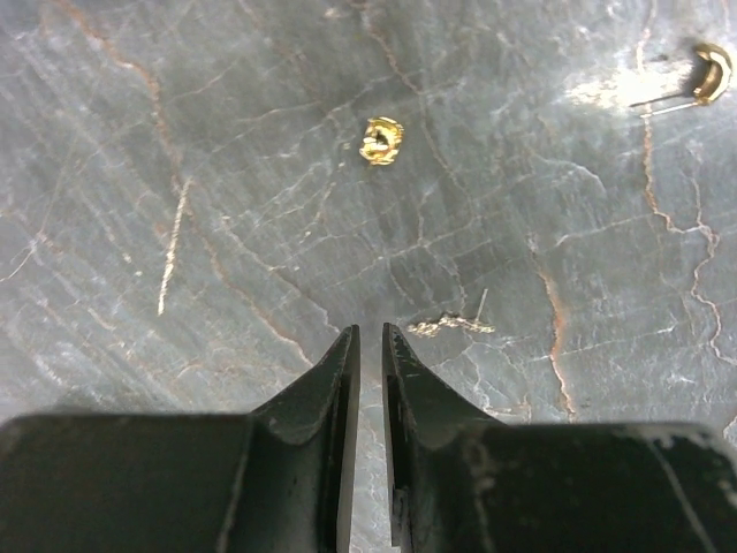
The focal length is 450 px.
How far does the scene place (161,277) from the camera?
17.4 centimetres

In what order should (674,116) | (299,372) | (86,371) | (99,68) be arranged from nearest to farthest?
(674,116), (99,68), (299,372), (86,371)

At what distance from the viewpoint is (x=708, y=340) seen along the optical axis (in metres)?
0.13

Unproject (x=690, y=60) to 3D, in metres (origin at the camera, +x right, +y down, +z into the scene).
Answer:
(0.069, -0.048, 0.098)

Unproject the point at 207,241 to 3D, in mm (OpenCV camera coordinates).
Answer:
(-59, -13, 159)

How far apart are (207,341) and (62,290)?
0.07m

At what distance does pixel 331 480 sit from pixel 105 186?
137 millimetres

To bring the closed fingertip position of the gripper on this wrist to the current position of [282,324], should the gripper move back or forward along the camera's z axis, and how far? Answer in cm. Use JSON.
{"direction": "forward", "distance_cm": 2.2}

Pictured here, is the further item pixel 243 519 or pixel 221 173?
pixel 221 173

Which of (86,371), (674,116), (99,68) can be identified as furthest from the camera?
(86,371)

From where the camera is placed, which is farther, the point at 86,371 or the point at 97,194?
the point at 86,371

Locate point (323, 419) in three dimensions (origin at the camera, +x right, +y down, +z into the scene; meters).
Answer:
(-0.009, 0.024, 0.076)

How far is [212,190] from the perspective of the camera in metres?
0.15

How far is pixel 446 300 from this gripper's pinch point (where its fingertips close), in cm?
2.7

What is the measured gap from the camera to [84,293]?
0.19 m

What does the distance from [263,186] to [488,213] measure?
0.07m

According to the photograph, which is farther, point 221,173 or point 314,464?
point 221,173

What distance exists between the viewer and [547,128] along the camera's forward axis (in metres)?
0.11

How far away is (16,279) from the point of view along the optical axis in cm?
19.6

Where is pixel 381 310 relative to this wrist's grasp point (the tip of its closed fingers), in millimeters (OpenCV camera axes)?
(4, -8, 7)

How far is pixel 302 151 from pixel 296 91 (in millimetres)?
17

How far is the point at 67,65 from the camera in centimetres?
13.5

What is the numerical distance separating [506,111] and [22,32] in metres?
0.14

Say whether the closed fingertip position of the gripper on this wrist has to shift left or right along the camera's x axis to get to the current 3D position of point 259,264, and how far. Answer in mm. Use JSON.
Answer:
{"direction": "left", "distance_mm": 39}

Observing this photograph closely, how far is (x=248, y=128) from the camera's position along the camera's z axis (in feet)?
0.43

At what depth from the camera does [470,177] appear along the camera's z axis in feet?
0.41

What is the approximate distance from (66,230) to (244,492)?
17.7 centimetres
